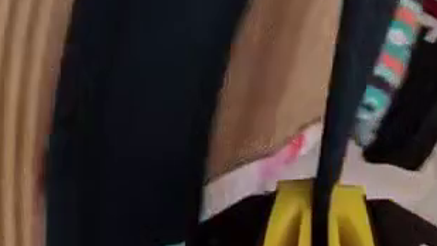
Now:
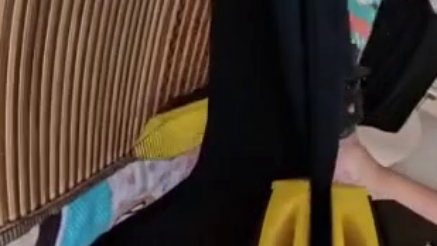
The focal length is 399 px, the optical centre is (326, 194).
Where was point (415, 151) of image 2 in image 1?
[431, 192]
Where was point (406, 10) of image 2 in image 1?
[430, 53]
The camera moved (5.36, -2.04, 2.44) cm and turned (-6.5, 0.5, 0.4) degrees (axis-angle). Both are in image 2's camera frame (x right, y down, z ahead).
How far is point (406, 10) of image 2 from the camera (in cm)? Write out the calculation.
In image 1: (430, 53)
Lens distortion: too large to triangulate
Depth: about 81.8 cm
